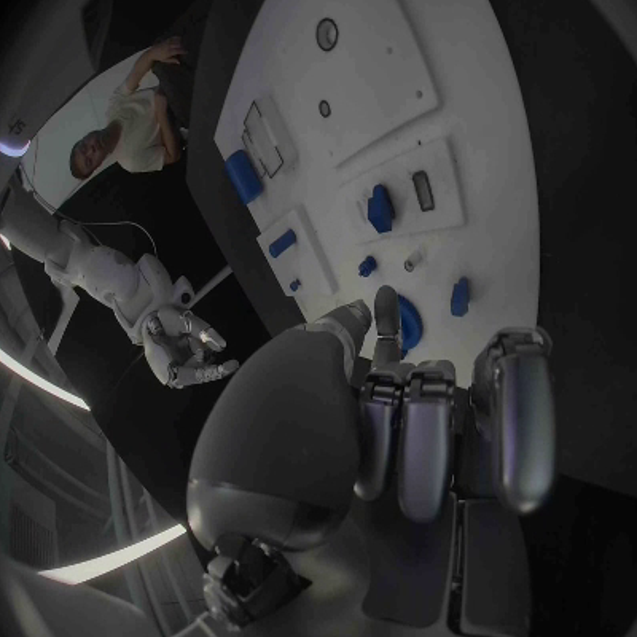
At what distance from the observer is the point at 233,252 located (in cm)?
56.3

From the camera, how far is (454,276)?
6.28 inches

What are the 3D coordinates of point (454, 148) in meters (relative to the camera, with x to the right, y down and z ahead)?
(0.087, -0.094, 0.111)

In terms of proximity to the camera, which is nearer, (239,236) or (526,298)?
(526,298)

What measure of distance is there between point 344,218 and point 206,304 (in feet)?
3.988

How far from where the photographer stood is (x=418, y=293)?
0.658 ft

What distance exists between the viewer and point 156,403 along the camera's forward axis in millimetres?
1045

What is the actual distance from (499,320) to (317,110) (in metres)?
0.213

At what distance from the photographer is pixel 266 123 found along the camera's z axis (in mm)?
197

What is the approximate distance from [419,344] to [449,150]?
0.567ft

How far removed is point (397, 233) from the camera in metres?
0.174

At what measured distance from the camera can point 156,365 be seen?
0.278 meters

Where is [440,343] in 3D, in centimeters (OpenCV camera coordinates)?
(13.0, 2.0, 20.8)

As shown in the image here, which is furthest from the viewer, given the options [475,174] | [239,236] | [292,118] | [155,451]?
[155,451]

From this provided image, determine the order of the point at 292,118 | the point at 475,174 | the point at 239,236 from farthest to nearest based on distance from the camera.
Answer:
the point at 239,236, the point at 292,118, the point at 475,174

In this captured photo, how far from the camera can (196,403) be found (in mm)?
1151

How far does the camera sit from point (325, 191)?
0.220 m

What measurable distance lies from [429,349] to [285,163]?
0.230 m

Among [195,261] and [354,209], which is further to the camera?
[195,261]

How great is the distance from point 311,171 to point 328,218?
0.155ft

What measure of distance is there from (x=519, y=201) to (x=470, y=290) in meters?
0.074

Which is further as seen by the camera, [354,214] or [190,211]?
[190,211]

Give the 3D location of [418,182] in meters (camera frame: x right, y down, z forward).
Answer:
(0.070, -0.081, 0.136)
